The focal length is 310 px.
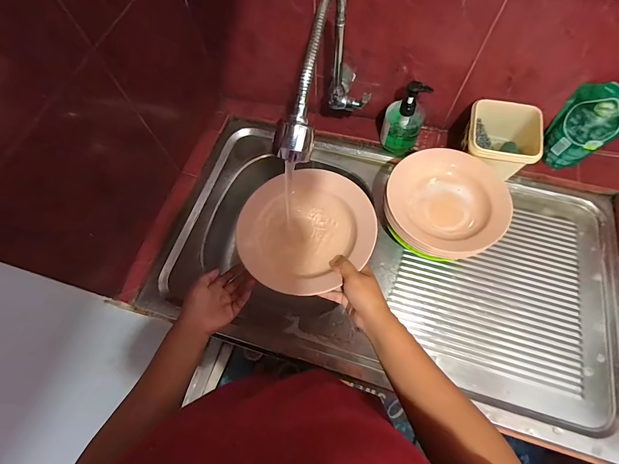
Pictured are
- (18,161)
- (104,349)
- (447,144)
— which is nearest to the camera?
(18,161)

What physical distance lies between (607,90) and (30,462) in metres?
1.16

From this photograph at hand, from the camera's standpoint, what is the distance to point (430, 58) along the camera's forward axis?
0.58m

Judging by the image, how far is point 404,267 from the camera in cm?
62.0

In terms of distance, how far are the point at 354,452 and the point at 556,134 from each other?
71.3 cm

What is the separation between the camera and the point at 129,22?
49.0 centimetres

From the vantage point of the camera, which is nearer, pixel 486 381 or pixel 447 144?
pixel 486 381

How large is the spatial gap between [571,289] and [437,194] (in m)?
0.31

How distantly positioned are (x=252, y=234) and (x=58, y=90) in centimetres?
32.3

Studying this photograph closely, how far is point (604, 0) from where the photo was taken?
1.445ft

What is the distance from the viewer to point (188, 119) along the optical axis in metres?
0.69

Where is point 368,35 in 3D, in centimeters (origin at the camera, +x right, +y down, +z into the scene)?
(10.7, -35.8, 56.6)

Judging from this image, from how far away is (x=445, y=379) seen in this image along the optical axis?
35.7cm

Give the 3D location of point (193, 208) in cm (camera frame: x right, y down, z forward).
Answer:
(-25.4, -5.0, 67.8)

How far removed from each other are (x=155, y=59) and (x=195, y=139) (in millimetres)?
177

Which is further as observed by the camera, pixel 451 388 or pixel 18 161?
pixel 18 161

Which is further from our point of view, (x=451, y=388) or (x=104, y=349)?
(x=104, y=349)

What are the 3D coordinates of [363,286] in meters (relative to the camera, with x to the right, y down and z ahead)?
(0.075, 0.075, 0.428)

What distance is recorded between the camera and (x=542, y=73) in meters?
0.55

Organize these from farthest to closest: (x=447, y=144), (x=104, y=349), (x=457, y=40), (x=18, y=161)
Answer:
(x=447, y=144) > (x=104, y=349) > (x=457, y=40) > (x=18, y=161)

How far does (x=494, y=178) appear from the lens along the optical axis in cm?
58.0

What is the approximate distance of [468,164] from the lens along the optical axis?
0.60 m

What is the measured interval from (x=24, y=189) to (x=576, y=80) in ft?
2.98
